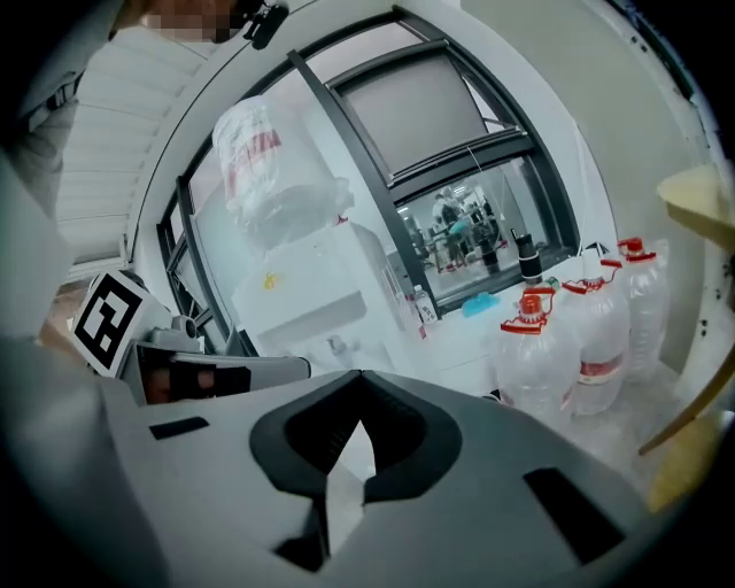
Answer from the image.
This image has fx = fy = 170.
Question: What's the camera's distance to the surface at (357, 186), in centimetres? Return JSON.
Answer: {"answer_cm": 80.0}

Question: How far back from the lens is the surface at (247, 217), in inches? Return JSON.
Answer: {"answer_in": 12.2}

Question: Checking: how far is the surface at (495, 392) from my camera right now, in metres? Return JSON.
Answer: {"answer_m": 0.494}

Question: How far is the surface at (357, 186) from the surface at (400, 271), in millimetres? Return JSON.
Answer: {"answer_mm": 481}

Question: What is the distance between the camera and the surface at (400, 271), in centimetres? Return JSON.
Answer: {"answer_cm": 82.7}

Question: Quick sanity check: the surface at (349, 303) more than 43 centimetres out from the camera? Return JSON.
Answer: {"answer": false}

